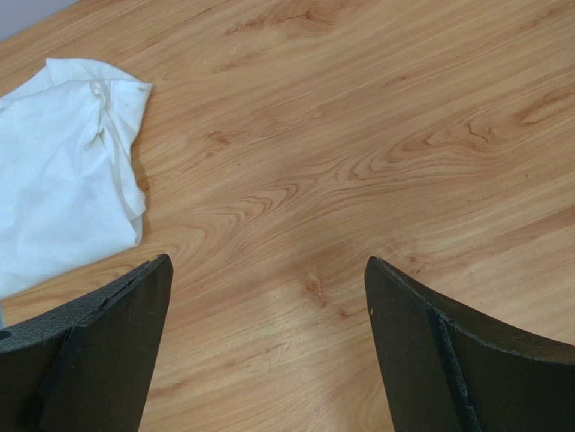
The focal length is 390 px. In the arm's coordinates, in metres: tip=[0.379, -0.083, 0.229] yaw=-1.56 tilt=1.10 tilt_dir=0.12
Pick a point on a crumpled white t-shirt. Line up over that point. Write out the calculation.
Crumpled white t-shirt: pixel (16, 180)
Spot straight below the gripper: (318, 290)
Gap right in the picture ≈ -0.312 m
Gap up in the picture ≈ 0.109 m
Picture right, in the arm's axes = (cos(yaw), sin(yaw)) = (cos(-1.56), sin(-1.56)) = (0.011, -1.000)
Picture up, in the arm's axes = (-sin(yaw), cos(yaw)) = (1.000, 0.011)
Move = gap right × picture right + gap up × picture up = -0.312 × (0.011, -1.000) + 0.109 × (1.000, 0.011) = (0.106, 0.313) m
New position = tip + move = (0.379, -0.083) + (0.106, 0.313) = (0.485, 0.230) m
Length of the move = √(0.106² + 0.313²) = 0.330 m
Lined up before the move (within 0.02 m)? 0.330 ≥ 0.02, so no
